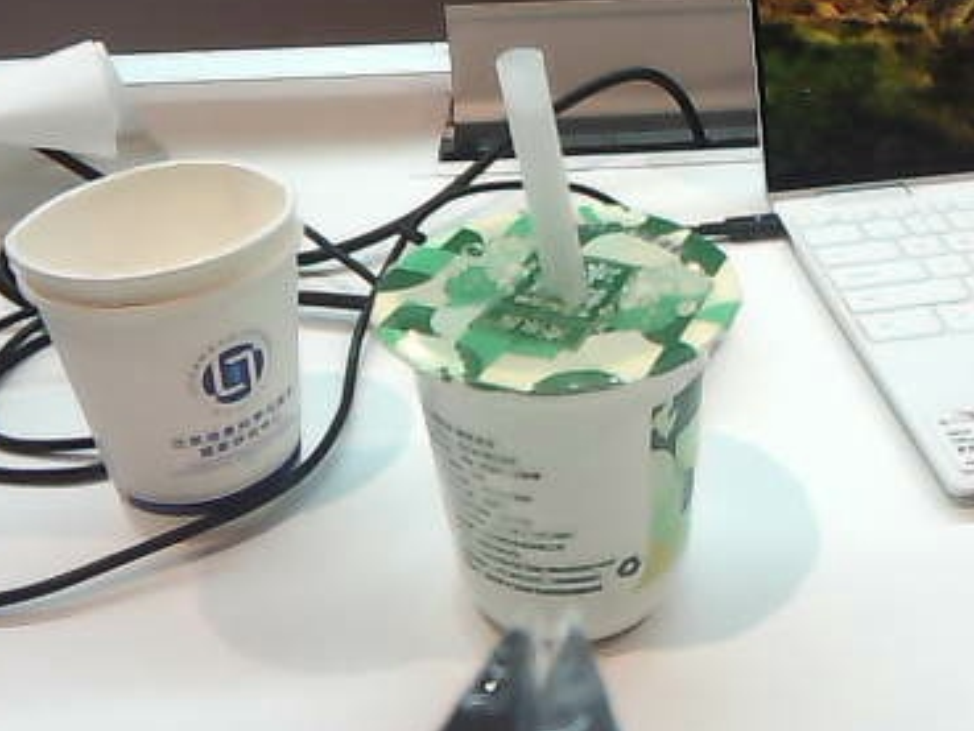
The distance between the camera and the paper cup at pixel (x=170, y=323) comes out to 0.319 metres.
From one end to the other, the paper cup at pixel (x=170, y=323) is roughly 0.101 metres.
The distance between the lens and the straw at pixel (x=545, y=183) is 0.279 metres.
